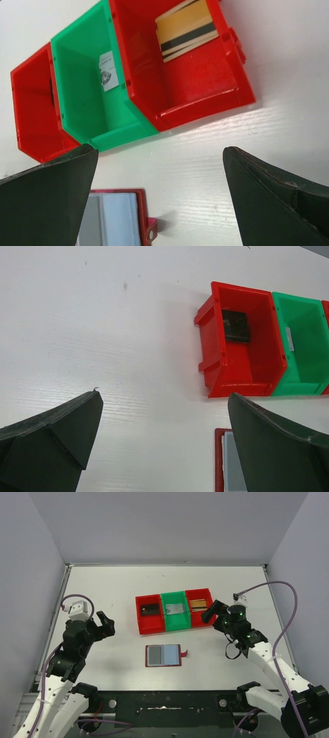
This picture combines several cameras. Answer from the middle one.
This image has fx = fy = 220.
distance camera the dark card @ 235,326 41.3 centimeters, roughly.
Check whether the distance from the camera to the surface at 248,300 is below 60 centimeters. Yep
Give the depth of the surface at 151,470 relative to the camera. Approximately 31.9 centimeters.
